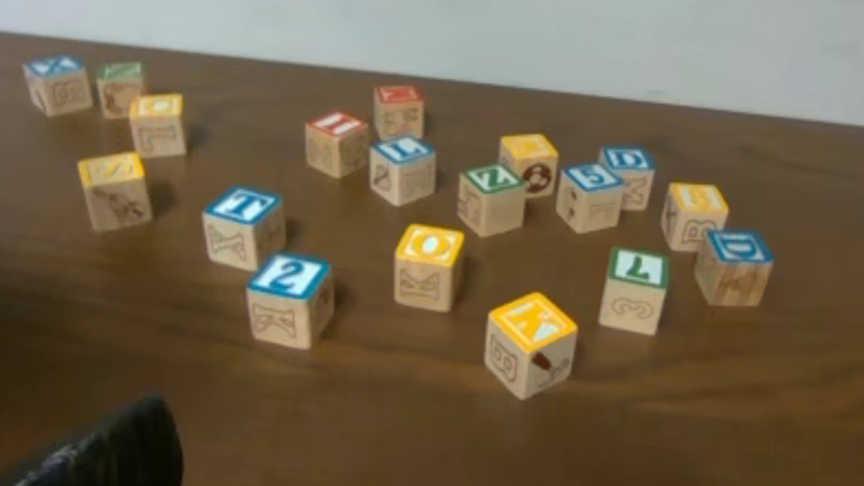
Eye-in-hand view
> if the gripper shifts left, is it moving away from the yellow-topped cube seen at (429, 264)? Answer yes or no.
No
> the spot where the block seen at (530, 333) is: what camera-relative move (left/right, up/down, forward/back) gets the yellow-topped cube seen at (429, 264) there?
Right: 0.05 meters / down: 0.03 meters / back: 0.04 meters
